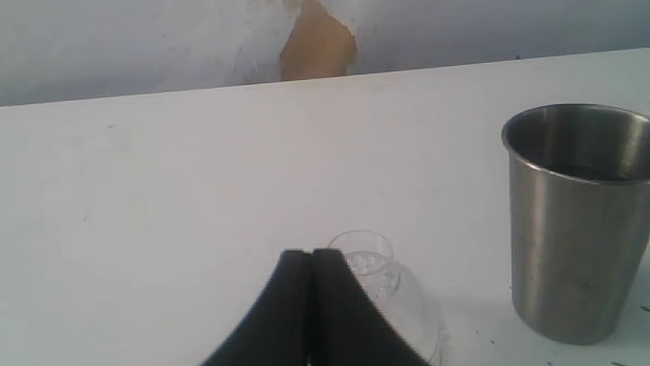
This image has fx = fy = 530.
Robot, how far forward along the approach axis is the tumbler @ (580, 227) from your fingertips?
14.1 centimeters

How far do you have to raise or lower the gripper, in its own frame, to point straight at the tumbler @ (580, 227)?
6.8 centimeters down

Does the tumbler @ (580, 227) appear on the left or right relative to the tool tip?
right

